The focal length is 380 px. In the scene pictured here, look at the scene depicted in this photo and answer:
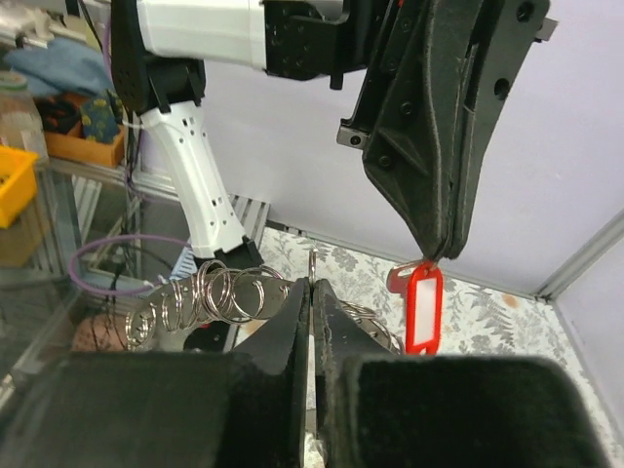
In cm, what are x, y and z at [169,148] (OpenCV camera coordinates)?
(-17.9, -11.0, 46.4)

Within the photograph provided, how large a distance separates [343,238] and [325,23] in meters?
0.661

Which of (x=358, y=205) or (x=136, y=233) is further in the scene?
(x=358, y=205)

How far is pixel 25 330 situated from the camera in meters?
0.509

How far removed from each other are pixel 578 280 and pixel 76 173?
1130 millimetres

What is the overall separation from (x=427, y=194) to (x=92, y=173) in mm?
794

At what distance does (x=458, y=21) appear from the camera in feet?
0.535

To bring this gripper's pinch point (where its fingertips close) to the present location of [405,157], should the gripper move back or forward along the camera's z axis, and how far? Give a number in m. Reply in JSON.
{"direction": "forward", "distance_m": 0.035}

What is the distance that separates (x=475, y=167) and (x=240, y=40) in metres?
0.248

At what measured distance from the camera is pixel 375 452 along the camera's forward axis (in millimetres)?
29

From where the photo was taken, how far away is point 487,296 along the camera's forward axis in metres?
0.856

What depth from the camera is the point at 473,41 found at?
0.170 metres

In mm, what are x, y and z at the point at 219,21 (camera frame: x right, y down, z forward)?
(-83, -188, 328)

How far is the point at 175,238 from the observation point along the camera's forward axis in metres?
0.714

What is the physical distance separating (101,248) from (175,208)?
0.170m

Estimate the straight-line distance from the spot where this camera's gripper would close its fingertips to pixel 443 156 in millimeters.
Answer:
77

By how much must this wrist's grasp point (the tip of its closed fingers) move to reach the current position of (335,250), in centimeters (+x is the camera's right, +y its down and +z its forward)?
(4.4, 0.6, 66.6)

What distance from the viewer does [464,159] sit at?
16.2cm

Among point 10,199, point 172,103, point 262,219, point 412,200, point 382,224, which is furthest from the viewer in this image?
point 382,224

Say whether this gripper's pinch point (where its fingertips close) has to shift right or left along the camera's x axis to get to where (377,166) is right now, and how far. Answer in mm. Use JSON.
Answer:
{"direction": "right", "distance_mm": 35}

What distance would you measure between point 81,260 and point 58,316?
0.109m

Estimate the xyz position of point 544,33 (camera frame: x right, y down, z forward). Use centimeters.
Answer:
(11.1, -9.9, 18.3)

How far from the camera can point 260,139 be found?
0.757 metres

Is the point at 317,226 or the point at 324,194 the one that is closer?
the point at 324,194

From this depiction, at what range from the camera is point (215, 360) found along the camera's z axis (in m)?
0.034

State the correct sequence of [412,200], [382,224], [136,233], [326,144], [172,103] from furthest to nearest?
[382,224] → [326,144] → [136,233] → [172,103] → [412,200]
